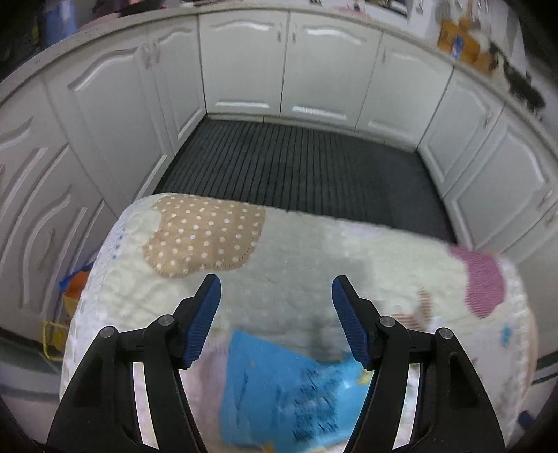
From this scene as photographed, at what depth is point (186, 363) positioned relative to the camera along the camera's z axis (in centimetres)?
6.1

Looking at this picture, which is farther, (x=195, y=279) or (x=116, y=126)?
(x=116, y=126)

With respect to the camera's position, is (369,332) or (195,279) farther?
(195,279)

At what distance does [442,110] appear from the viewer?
0.811 meters

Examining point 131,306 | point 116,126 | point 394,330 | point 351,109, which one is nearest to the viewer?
point 394,330

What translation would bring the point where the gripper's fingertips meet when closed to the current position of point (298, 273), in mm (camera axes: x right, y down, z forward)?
(17, 0, 32)

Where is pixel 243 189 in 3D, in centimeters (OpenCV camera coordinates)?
(-13.8, -16.2, 88.9)

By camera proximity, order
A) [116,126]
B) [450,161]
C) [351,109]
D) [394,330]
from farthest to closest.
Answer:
[351,109] > [450,161] > [116,126] > [394,330]

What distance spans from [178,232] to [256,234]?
7.0 cm

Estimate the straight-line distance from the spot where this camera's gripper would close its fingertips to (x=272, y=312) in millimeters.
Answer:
30

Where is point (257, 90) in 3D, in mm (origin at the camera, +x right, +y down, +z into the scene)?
(-105, -760, 1010)

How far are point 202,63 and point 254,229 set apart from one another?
1182 millimetres

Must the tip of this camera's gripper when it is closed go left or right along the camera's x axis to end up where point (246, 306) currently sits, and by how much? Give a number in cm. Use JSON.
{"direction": "left", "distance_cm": 2.1}

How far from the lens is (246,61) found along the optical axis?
0.860 metres

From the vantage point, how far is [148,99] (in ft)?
1.896

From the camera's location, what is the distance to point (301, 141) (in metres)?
1.108

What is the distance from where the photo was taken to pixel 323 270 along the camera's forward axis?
164 millimetres

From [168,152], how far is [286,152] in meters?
0.572

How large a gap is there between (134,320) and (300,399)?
0.134 metres

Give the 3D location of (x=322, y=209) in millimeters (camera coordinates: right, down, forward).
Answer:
(187, -76, 861)

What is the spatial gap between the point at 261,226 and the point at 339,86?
3.657ft

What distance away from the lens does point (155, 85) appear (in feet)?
1.900

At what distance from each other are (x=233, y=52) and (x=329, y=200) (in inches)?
35.52

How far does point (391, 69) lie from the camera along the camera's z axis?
2.511 feet

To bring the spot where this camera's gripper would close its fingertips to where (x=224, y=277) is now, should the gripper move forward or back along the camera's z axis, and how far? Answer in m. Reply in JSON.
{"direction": "forward", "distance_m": 0.026}

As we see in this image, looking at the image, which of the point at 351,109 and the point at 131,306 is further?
the point at 351,109

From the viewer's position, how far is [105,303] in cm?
13.3
